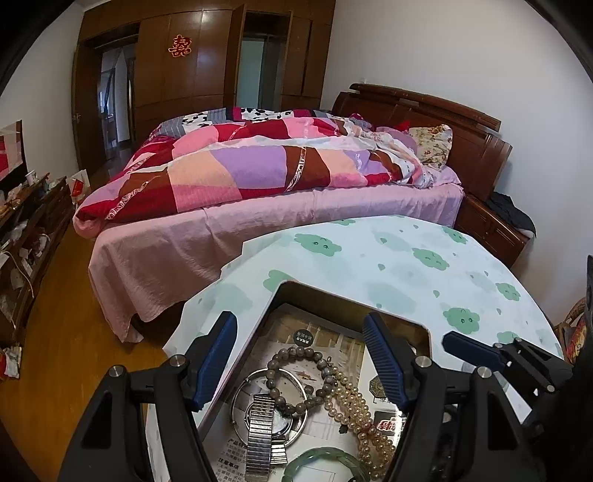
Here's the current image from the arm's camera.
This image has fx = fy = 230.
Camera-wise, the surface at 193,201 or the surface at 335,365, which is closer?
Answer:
The surface at 335,365.
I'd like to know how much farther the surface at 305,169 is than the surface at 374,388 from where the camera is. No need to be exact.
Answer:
60 cm.
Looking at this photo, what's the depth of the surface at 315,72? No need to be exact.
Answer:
251 cm.
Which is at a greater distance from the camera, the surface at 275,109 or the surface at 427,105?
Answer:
The surface at 275,109.
